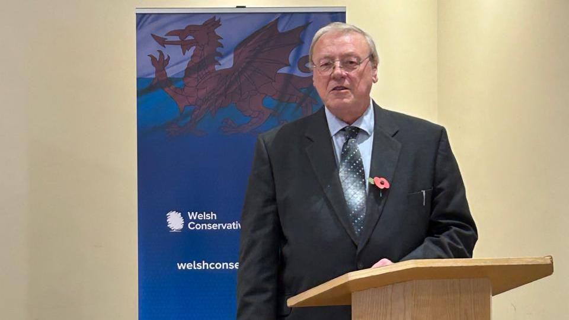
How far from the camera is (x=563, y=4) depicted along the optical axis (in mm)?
5254

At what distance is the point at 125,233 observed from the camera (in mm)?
8336

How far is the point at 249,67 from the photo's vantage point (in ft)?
22.7

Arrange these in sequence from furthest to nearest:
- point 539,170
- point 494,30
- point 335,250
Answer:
point 494,30, point 539,170, point 335,250

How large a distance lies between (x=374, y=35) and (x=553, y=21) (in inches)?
126

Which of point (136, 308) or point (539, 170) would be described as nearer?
point (539, 170)

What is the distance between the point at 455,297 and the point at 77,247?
5.51 metres

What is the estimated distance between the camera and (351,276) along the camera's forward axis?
2.79 m

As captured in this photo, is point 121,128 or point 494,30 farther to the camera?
point 121,128

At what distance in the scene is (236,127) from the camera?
22.6 feet

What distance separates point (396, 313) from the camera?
3004 mm

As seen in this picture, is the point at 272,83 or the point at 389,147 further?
the point at 272,83

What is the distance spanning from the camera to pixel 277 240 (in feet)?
14.3

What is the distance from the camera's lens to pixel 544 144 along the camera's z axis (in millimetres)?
5543

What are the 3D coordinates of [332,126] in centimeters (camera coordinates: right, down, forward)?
(16, -11, 447)

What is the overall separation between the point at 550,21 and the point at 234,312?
7.45 ft

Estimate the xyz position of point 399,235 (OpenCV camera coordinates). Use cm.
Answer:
(35, 23, 408)

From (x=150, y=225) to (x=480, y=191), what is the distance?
5.84 ft

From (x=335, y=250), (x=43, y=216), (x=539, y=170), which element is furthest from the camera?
(x=43, y=216)

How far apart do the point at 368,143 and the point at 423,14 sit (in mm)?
4356

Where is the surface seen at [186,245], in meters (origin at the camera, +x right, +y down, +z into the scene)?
(-0.50, 0.43, 6.78)

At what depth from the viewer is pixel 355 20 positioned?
8.55 meters

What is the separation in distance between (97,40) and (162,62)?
1.58 metres
